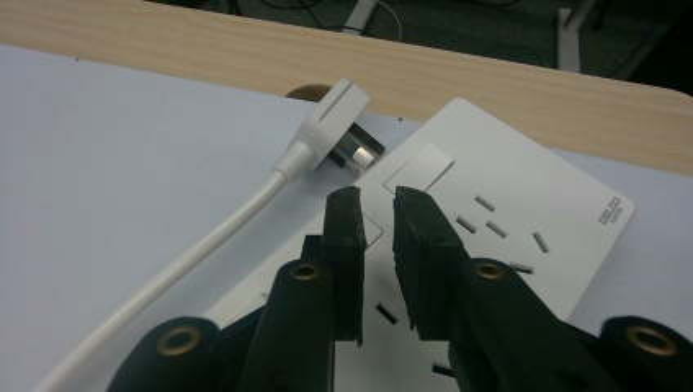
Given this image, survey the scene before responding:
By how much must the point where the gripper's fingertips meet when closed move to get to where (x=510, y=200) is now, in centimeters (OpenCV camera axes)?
(5.3, -0.7, 2.0)

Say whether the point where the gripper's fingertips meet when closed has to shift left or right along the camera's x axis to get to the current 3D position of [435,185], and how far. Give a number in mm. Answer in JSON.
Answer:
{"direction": "right", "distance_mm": 25}

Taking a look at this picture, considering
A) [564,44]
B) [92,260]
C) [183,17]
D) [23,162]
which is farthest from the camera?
[564,44]

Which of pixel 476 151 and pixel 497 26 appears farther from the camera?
pixel 497 26

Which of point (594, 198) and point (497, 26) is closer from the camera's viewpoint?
point (594, 198)

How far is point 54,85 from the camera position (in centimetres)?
20.3

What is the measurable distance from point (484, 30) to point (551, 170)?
1.399m

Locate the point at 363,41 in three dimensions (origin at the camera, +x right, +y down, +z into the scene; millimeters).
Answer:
(14, -114, 259)

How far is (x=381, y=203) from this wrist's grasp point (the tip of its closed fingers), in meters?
0.020

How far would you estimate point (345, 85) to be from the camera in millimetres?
152

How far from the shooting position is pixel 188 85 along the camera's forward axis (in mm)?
203

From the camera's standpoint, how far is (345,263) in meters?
0.073

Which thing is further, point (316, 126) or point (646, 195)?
point (646, 195)

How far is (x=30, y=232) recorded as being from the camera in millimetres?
153

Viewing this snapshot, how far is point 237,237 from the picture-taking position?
0.501 ft

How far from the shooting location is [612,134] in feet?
0.710

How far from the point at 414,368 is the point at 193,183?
0.414ft

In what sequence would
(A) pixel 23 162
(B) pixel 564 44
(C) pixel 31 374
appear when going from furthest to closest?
(B) pixel 564 44 → (A) pixel 23 162 → (C) pixel 31 374

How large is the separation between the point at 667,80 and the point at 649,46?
74.7 centimetres

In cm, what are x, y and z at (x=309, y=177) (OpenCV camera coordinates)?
(-1.7, -0.9, 16.9)

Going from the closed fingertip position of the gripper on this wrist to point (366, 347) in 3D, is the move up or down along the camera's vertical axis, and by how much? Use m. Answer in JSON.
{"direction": "down", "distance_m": 0.037}

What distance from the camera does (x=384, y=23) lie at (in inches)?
52.69

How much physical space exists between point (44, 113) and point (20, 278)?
0.322 feet

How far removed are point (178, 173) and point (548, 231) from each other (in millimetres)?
161

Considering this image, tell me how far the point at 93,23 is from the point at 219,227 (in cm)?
24.6

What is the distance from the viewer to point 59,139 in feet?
0.597

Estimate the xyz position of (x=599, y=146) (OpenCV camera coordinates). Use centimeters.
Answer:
(15.3, -3.0, 21.1)
